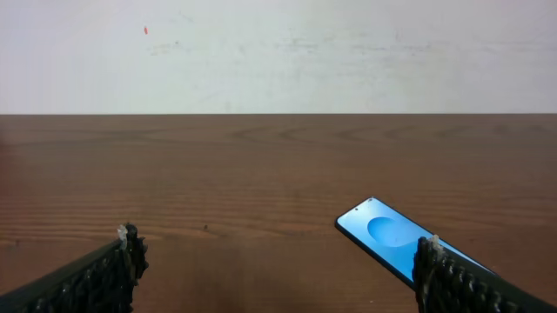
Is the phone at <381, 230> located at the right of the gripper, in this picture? Yes.
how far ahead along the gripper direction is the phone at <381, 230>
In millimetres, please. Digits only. 177
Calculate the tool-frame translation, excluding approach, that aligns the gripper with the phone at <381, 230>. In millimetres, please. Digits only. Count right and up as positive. (113, -142)
